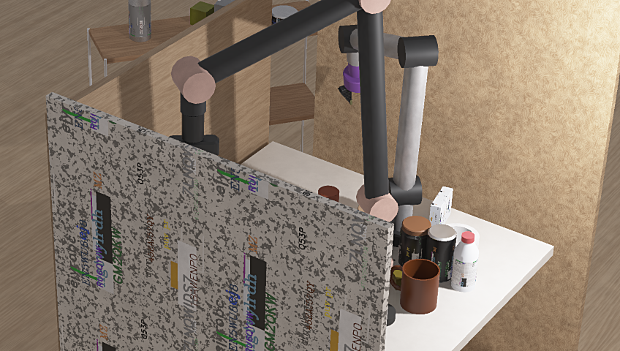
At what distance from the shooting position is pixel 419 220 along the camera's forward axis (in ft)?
12.274

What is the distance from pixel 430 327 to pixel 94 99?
2.894ft

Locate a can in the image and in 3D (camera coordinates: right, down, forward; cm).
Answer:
(441,248), at (29.5, 16.4, 367.0)

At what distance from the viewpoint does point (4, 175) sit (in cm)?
572.1

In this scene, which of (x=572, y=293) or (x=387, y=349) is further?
(x=572, y=293)

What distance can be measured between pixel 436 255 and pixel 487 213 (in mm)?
568

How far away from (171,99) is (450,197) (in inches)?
27.86

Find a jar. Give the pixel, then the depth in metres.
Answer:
(413, 238), 3.711 metres

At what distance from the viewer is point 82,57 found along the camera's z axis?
6.481m

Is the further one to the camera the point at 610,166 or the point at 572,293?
the point at 610,166

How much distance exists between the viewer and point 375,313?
10.237 ft

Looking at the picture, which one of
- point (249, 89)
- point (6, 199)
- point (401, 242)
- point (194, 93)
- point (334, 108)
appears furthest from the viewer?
point (6, 199)

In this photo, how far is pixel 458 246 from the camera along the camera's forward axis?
3.659 meters

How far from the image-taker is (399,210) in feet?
12.483

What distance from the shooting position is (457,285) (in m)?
3.693

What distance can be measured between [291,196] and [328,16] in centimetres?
42.5

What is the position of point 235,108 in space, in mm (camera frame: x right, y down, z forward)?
(-184, -166, 4065)

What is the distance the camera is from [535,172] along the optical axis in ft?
13.367

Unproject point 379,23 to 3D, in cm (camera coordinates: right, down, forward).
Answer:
(14.2, -31.3, 337.9)
